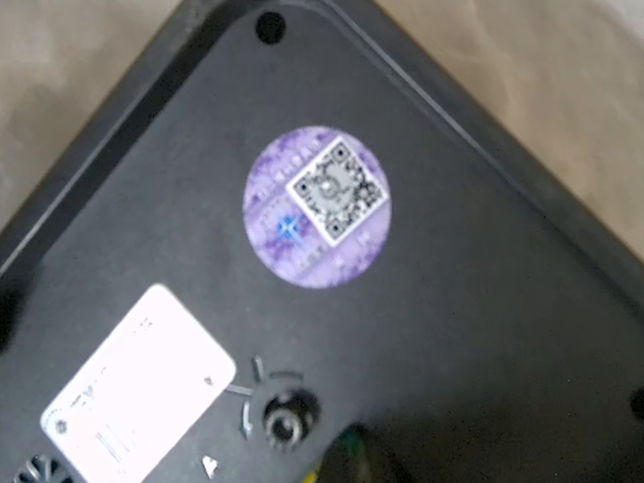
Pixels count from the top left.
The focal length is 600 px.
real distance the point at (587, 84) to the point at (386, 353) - 6.3 cm
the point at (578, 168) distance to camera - 11.8 cm
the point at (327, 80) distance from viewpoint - 10.1 cm
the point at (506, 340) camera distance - 10.0 cm
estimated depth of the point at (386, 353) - 10.4 cm
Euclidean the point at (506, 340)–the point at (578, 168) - 4.0 cm
